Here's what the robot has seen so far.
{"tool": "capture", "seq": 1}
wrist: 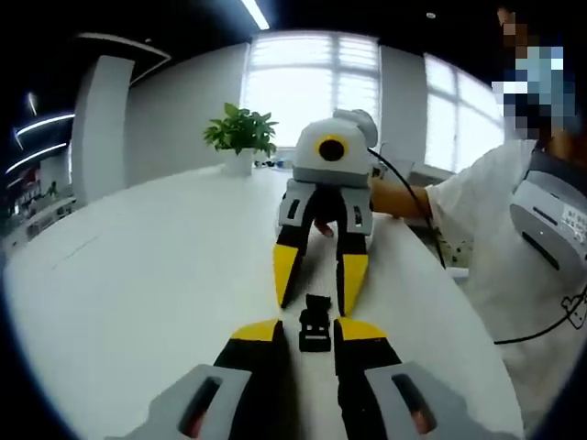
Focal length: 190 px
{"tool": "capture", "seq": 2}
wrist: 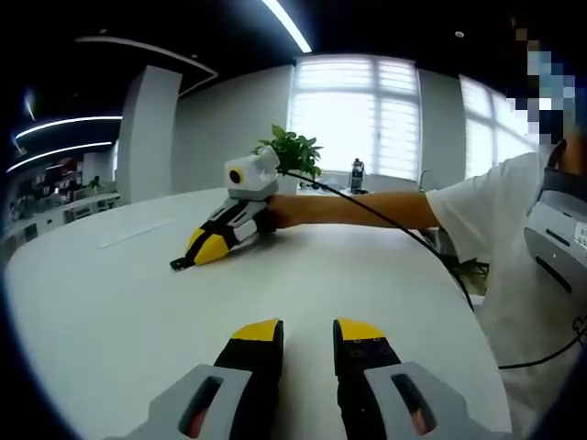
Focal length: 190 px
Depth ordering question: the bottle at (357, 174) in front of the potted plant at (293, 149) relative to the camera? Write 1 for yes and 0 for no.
0
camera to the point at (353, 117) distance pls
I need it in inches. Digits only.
82.8
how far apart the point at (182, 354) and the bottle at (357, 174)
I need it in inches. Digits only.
52.1
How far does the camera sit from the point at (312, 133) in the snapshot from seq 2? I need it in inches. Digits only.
91.8
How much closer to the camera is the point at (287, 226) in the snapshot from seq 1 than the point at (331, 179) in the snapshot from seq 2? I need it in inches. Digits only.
84.9
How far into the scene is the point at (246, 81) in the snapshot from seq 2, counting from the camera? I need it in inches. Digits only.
87.5
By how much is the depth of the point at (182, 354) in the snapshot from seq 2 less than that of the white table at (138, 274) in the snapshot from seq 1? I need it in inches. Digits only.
2.2
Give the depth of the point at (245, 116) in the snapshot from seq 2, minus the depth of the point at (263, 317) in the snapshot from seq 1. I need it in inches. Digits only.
88.2
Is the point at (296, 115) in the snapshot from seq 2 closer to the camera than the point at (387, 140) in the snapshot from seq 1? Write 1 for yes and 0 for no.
0
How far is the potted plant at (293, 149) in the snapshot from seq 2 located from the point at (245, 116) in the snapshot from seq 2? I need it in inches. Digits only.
80.5
